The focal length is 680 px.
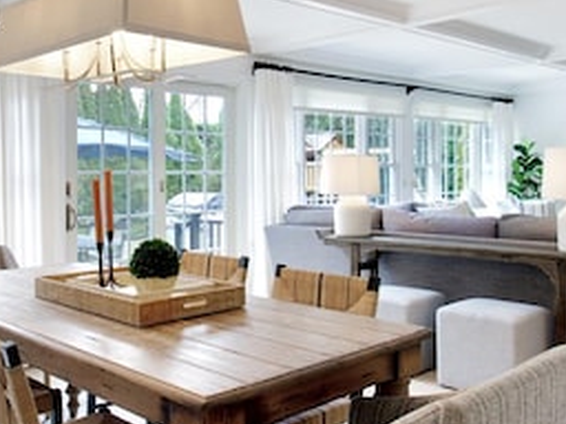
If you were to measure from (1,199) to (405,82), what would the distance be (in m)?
4.90

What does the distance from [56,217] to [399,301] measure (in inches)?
87.2

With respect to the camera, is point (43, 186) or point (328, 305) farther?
point (43, 186)

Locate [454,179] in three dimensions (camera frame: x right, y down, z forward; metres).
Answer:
(2.12, -0.41, 8.81)

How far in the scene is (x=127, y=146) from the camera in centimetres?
498

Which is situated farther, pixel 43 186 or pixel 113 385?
pixel 43 186

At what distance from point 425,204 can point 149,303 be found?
610 cm

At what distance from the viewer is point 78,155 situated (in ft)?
15.2

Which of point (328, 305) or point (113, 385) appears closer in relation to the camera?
point (113, 385)

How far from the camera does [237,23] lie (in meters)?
2.11

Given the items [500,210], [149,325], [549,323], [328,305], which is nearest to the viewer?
[149,325]

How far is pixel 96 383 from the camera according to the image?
1.68 m

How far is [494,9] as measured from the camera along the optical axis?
15.7 feet

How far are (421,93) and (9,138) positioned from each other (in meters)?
5.09

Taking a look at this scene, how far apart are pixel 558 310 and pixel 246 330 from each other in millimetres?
2351

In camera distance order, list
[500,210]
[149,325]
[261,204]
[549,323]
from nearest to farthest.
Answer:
1. [149,325]
2. [549,323]
3. [261,204]
4. [500,210]

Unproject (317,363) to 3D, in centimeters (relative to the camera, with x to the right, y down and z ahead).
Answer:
(8, 36, 164)

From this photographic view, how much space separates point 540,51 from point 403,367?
5470 millimetres

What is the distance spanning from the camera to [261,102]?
19.0 feet

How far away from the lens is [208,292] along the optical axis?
218cm

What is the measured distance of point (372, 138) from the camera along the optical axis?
24.4ft

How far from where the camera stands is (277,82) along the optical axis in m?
5.87

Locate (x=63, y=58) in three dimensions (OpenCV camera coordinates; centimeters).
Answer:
(-85, -59, 254)
